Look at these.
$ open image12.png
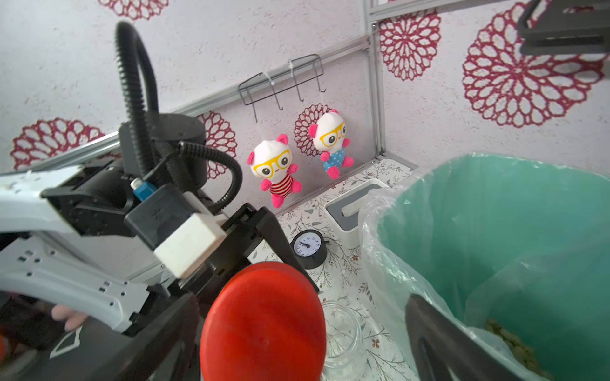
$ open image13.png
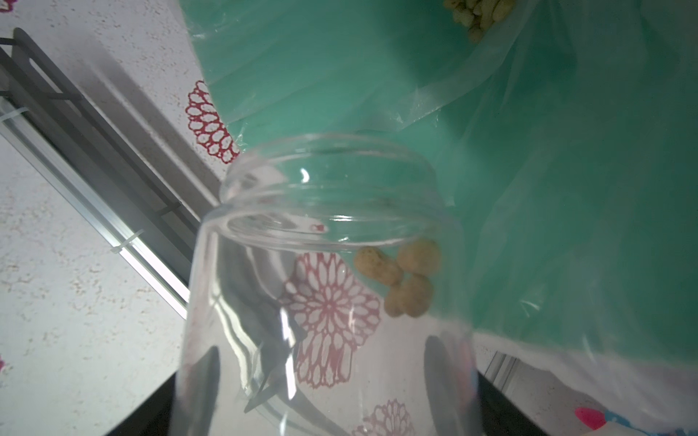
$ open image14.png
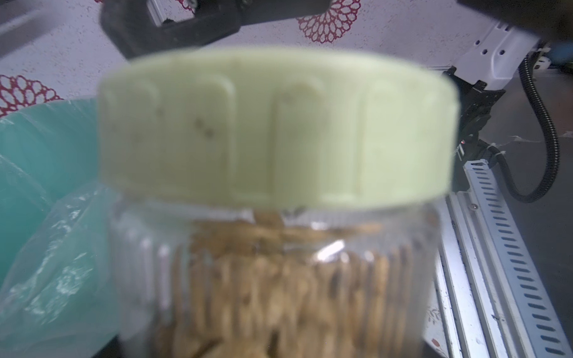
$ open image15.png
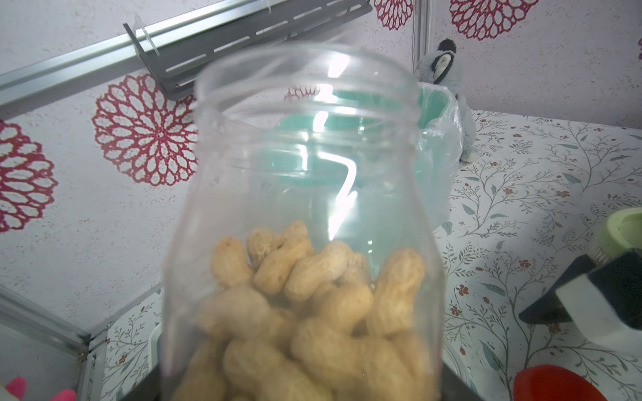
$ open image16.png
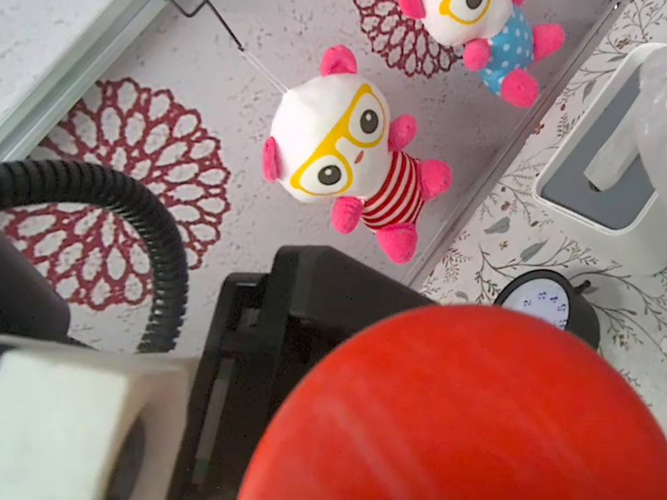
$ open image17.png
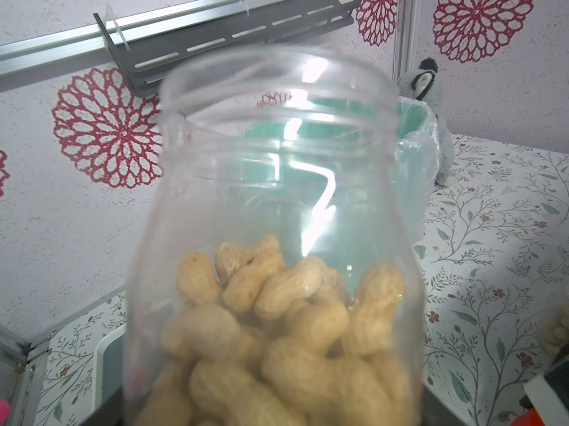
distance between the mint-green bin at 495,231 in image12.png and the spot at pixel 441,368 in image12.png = 31.0cm
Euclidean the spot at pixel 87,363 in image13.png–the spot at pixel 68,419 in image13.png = 6.6cm
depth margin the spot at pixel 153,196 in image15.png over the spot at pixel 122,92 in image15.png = 8.6cm
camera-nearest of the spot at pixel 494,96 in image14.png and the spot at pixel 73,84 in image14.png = The spot at pixel 494,96 in image14.png
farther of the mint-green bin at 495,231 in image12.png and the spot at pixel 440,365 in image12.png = The mint-green bin at 495,231 in image12.png
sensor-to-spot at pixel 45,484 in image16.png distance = 9.6cm
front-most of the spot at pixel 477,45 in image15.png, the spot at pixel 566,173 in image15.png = The spot at pixel 566,173 in image15.png
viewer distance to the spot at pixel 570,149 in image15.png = 47.8cm
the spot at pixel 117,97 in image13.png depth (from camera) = 37.5cm
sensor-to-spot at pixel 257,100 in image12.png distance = 58.1cm
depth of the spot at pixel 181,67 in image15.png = 37.7cm
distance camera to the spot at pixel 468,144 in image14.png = 41.9cm
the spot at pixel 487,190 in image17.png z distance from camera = 52.3cm
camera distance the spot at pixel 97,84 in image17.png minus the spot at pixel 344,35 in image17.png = -26.3cm
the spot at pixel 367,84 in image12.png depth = 73.2cm
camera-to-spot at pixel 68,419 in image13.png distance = 31.8cm
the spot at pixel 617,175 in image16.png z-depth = 45.9cm
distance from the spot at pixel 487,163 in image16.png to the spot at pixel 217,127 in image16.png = 30.3cm
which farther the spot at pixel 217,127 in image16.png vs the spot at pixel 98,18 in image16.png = The spot at pixel 217,127 in image16.png
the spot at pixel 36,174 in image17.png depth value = 38.9cm
